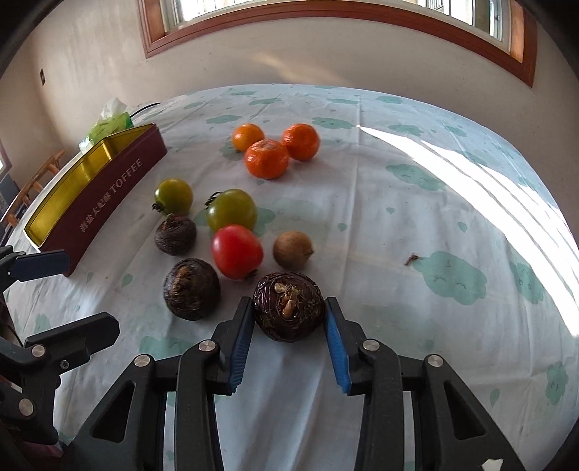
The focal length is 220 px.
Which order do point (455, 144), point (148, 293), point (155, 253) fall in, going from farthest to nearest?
point (455, 144), point (155, 253), point (148, 293)

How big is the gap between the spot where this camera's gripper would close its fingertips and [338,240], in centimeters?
6.2

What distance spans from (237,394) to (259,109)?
407 mm

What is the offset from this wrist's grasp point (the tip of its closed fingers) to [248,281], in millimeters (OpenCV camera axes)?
(-27, -14, 14)

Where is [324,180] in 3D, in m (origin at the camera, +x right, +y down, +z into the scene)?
(0.034, -0.061, 0.201)

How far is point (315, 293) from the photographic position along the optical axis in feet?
0.38

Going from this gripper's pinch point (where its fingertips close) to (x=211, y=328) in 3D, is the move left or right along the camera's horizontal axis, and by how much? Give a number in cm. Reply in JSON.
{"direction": "left", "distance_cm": 4.8}

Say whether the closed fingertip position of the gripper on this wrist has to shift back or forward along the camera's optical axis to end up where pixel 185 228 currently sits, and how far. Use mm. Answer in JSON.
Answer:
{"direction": "forward", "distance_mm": 24}

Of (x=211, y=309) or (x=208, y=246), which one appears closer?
(x=211, y=309)

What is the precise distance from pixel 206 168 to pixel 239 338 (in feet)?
0.67

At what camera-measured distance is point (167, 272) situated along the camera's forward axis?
0.496 ft

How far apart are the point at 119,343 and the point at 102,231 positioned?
142 millimetres

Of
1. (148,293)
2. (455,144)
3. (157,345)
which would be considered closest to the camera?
(157,345)

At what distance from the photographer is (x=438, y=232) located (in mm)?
158

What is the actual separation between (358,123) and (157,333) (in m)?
0.35

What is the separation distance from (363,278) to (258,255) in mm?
69

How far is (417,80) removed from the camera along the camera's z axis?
455mm

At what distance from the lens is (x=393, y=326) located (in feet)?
0.39

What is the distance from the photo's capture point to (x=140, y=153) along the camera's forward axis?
0.743 feet

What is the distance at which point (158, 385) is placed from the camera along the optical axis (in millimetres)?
62

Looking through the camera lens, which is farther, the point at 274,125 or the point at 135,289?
the point at 274,125

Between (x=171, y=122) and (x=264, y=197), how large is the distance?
35.6cm

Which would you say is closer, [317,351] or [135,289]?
[317,351]

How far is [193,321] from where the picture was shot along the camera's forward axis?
0.419 ft

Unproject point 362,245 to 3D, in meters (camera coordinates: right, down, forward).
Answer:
(0.054, -0.001, 0.155)

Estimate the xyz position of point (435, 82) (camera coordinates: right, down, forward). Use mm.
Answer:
(458, -507, 429)

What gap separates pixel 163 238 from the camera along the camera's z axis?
0.483ft
